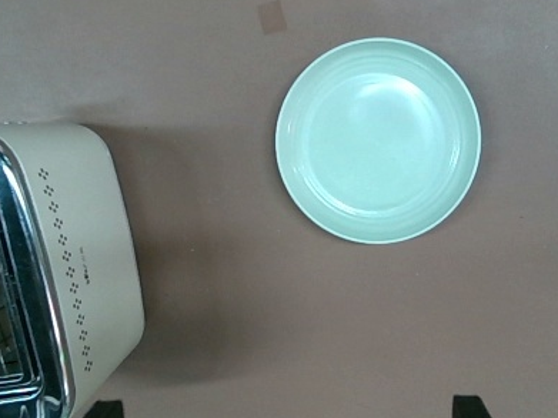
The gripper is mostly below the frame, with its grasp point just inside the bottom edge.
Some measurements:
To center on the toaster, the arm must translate left.
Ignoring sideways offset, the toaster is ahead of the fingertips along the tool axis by 23.7 centimetres.
